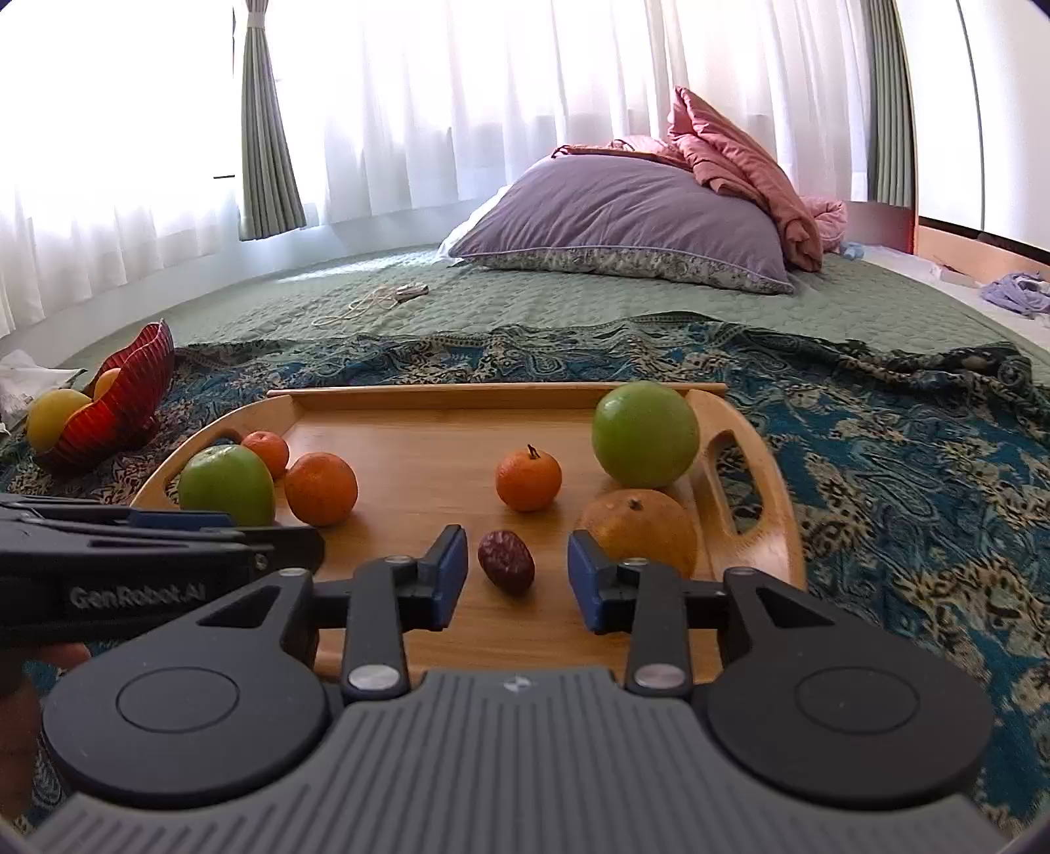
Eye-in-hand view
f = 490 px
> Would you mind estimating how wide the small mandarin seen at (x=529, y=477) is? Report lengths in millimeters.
about 33mm
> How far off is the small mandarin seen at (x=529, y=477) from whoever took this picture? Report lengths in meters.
about 0.238m
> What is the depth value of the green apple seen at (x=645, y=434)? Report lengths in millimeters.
about 235mm
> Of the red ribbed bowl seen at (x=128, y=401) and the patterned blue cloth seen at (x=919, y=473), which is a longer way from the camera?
the red ribbed bowl
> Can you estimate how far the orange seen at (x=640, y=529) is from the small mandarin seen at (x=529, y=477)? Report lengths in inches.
about 3.2in
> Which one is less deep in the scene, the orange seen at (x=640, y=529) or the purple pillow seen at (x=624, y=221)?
the orange
